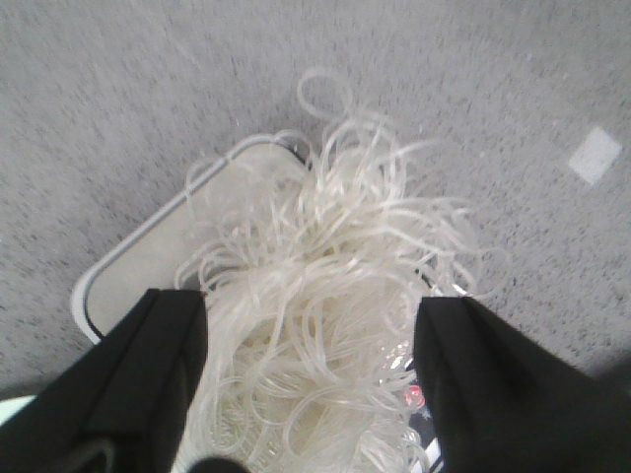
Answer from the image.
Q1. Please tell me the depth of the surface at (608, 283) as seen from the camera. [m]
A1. 0.312 meters

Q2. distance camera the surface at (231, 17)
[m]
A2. 0.337 meters

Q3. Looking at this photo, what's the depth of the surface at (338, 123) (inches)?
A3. 12.7 inches

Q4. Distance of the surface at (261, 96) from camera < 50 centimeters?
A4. yes

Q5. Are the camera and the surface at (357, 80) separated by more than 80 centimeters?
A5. no

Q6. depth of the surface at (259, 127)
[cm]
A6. 31.4 centimeters

